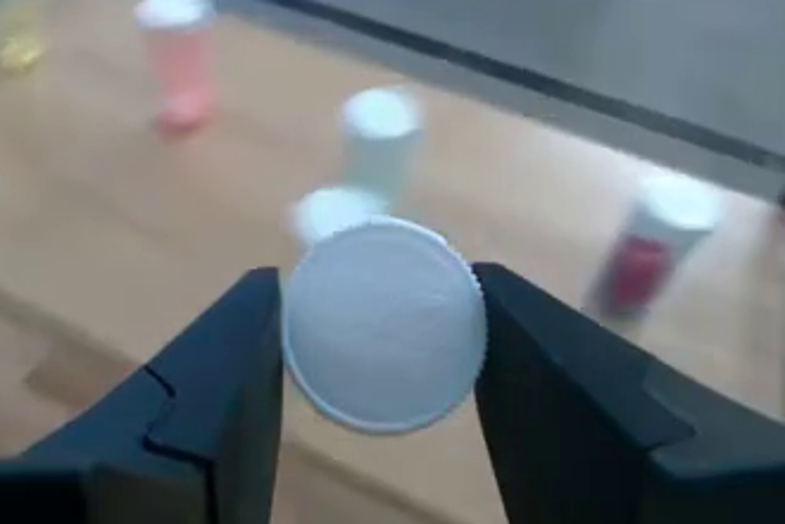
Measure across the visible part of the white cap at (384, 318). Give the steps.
True size ≈ 2.6 cm
Endpoints: (384, 217), (384, 432)
Apparent size = 432 - 217 = 215 px
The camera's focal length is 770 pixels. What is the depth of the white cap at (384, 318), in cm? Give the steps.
Distance from the camera = focal length * true size / apparent size = 770 * 2.6 / 215 = 9.3 cm
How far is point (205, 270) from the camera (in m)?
0.304
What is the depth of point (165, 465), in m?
0.056
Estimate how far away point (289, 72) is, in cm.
39.3
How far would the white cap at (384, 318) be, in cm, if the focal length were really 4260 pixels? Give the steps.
Distance from the camera = focal length * true size / apparent size = 4260 * 2.6 / 215 = 51.5 cm
